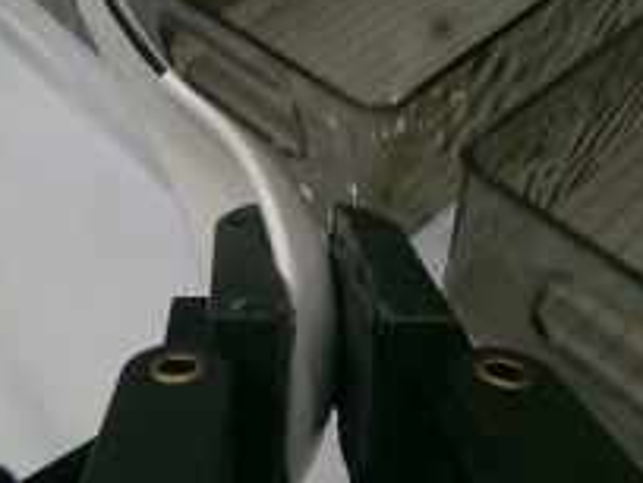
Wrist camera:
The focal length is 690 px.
In terms of depth, which comes first from the camera: point 52,178 or point 625,52? point 625,52
Which is closer: point 559,269, point 449,118? Point 559,269 is in front.
Which is closer to where the photo was taken from, point 4,181 or point 89,383? Point 89,383, I think.
In this picture, how far from the camera is point 496,263? [centimetres] Close to 20.3 cm.
